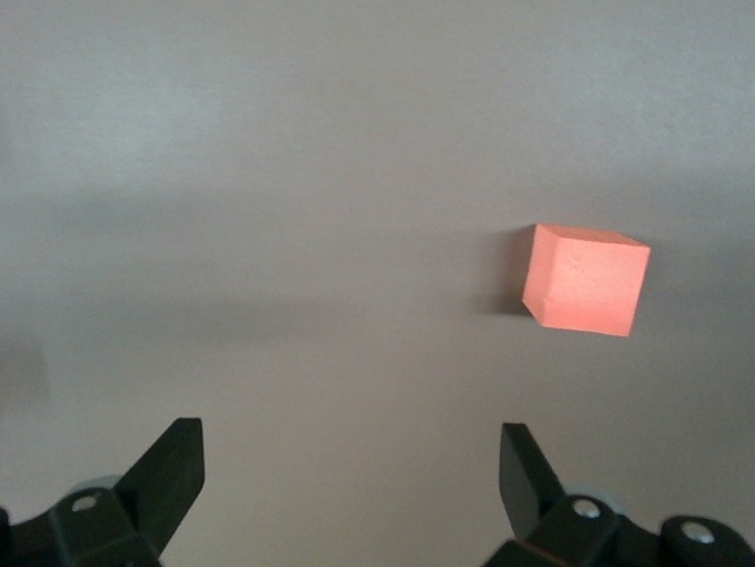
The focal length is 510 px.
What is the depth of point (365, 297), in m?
0.399
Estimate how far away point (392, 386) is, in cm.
41.3
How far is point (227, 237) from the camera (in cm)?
39.4
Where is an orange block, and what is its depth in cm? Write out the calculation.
Position in the image: (583, 283)
Edges: (528, 269), (640, 290)
Apparent size = √((640 - 528)² + (290 - 269)²) = 114 px
Actual size ≈ 7.5 cm
Depth = focal length × actual size / apparent size = 510 × 7.5 / 114 = 33.6 cm
